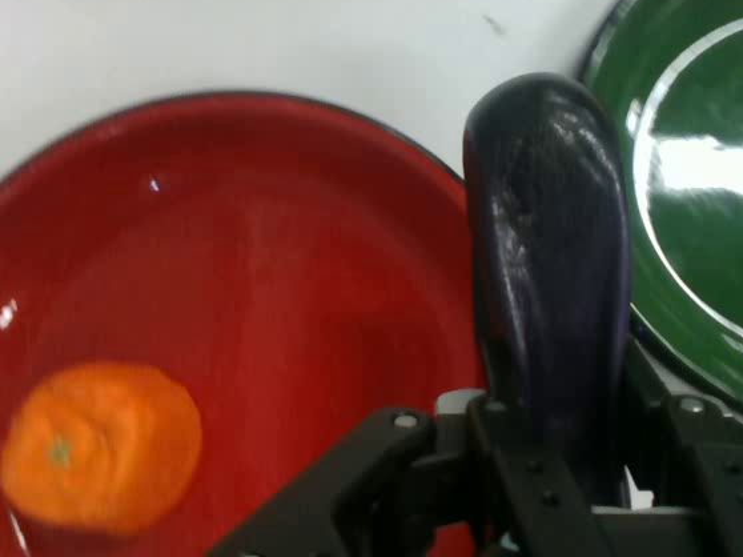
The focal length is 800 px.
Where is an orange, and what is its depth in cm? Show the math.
Position in the image: (100, 447)
Edge pixels: (90, 531), (113, 362)
Span in the image = sqrt((113 - 90)**2 + (531 - 362)**2) = 171 px
Actual span ~ 5.6 cm
Distance from the camera = focal length * actual span / span in the image = 800 * 5.6 / 171 = 26.2 cm
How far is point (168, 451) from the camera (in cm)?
28.5
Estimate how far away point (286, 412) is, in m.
0.318
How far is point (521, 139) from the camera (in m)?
0.161
